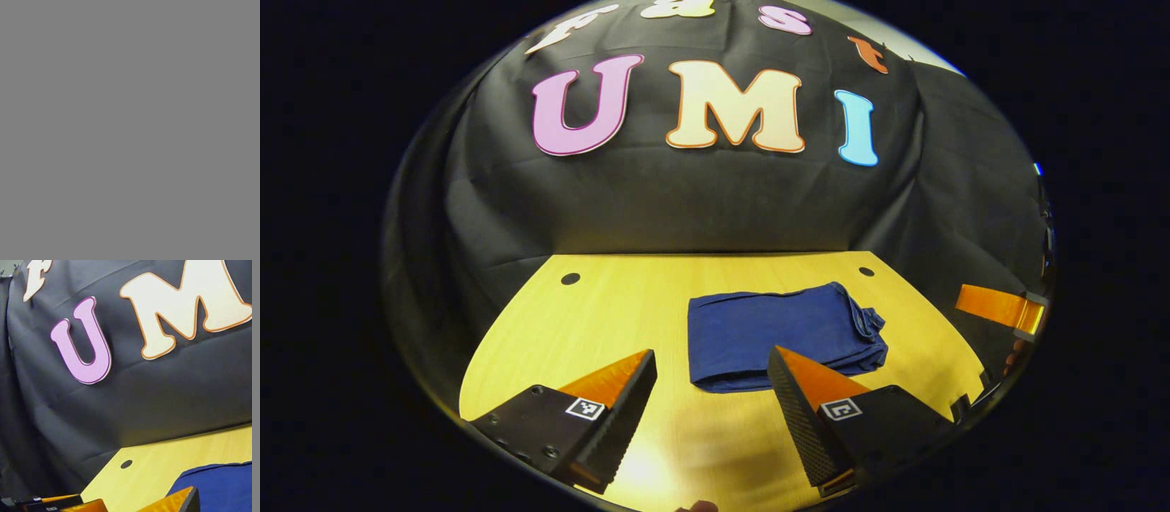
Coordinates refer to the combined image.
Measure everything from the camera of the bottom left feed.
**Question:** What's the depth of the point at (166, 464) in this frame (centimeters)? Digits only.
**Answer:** 67.3

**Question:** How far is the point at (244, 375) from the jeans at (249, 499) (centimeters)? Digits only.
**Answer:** 41.7

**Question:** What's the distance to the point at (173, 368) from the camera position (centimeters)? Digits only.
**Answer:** 67.3

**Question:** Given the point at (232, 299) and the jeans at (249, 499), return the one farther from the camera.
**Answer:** point at (232, 299)

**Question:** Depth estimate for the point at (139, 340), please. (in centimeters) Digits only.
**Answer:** 70.0

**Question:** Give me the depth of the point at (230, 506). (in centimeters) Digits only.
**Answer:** 30.1

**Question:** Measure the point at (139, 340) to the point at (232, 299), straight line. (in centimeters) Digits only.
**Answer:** 31.9

